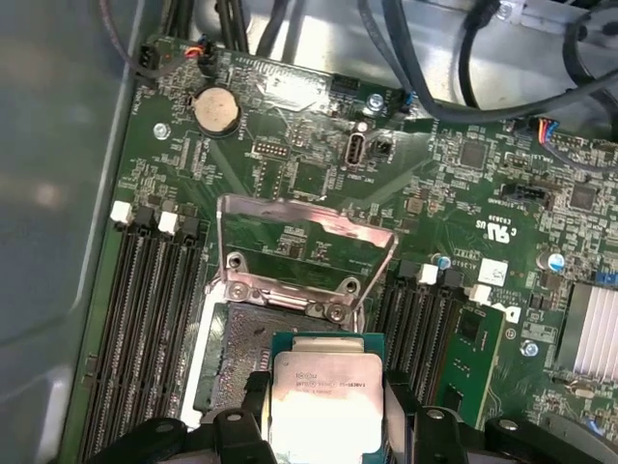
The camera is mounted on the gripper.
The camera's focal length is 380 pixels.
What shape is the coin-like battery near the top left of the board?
Round and flat
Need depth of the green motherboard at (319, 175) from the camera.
Roughly 181 mm from the viewpoint.
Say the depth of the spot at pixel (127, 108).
The spot at pixel (127, 108) sits about 176 mm away.
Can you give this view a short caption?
Gripper holding a processor over a circuit board
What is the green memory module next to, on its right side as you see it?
It is to the left of the silver finned heatsink.
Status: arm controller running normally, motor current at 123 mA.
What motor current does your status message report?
The reported motor current is 123 mA.
